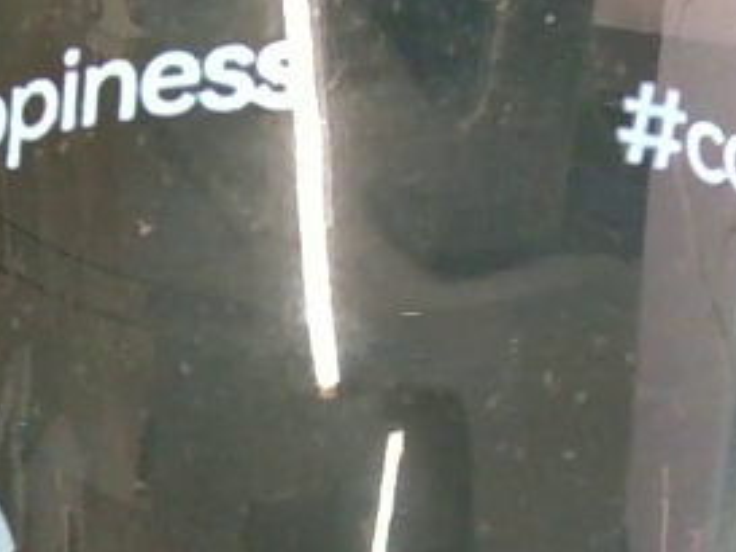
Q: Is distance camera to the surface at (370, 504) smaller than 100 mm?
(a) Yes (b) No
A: a
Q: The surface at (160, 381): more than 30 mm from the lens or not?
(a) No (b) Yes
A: b
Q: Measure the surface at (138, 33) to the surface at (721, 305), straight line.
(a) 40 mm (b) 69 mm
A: a
